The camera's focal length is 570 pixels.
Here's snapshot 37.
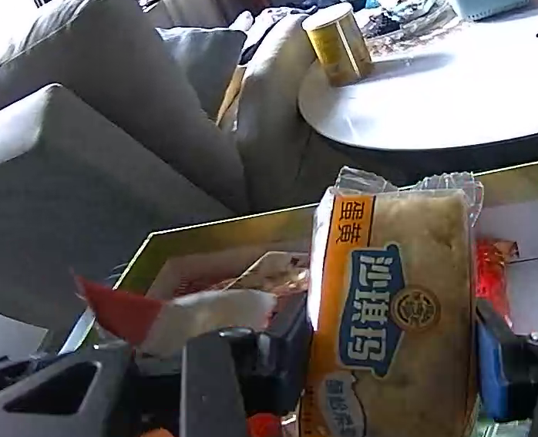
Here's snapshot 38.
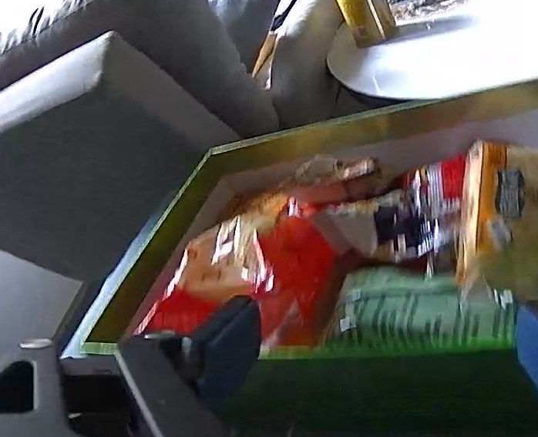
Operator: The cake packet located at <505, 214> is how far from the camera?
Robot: about 22.1 cm
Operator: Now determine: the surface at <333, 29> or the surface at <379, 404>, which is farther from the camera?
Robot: the surface at <333, 29>
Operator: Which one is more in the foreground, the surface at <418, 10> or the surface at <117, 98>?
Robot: the surface at <117, 98>
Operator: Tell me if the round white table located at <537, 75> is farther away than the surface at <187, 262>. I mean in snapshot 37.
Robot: yes
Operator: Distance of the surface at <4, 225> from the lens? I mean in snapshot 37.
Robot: about 61.1 cm
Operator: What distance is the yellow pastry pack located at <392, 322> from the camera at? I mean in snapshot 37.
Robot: about 11.2 cm
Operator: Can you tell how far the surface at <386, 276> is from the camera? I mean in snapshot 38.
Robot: about 27.3 cm
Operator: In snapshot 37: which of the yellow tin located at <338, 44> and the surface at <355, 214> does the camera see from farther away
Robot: the yellow tin located at <338, 44>
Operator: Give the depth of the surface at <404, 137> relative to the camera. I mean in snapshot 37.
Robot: about 66.3 cm
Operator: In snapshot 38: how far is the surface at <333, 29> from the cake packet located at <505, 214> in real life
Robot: about 87.4 cm
